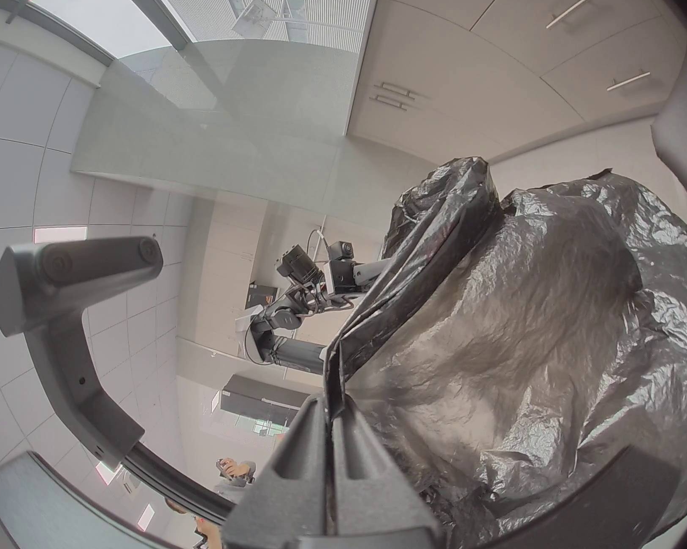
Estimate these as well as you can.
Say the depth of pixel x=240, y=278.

106.3 inches.

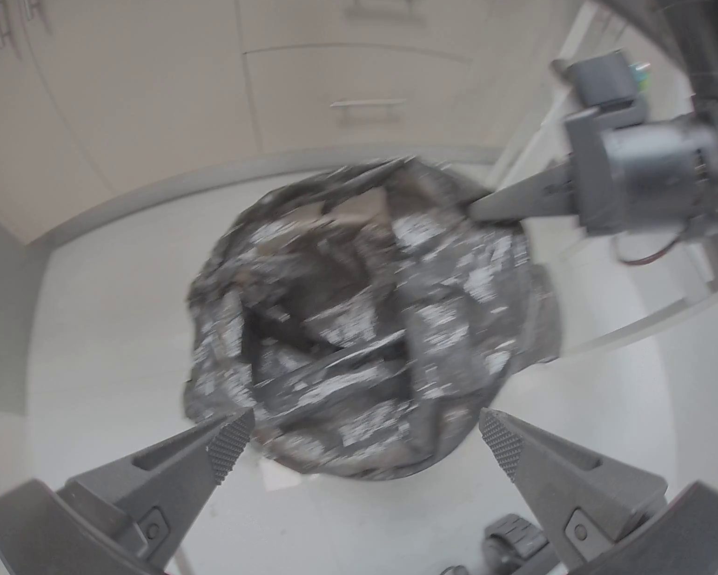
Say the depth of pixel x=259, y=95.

14.4 inches.

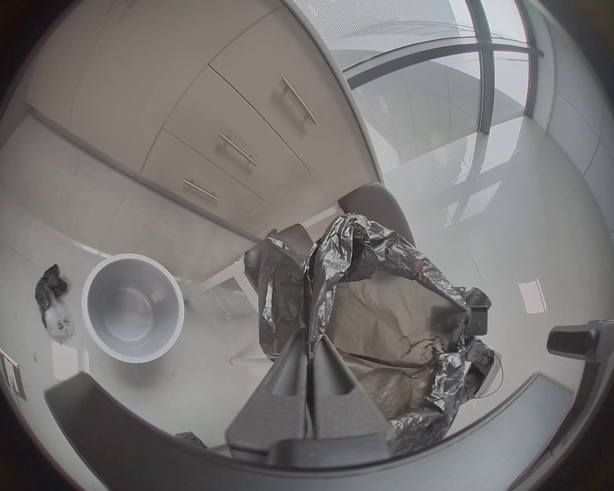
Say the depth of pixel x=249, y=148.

18.0 inches.

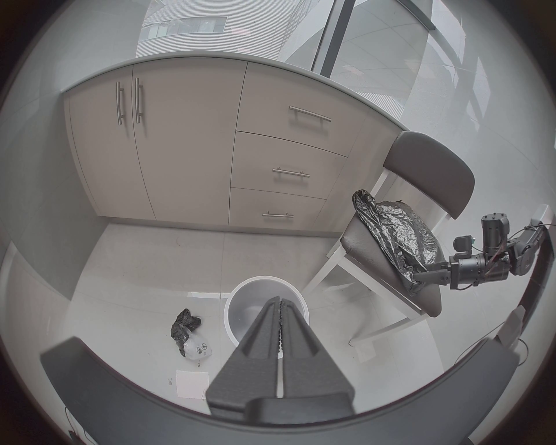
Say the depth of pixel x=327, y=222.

33.0 inches.

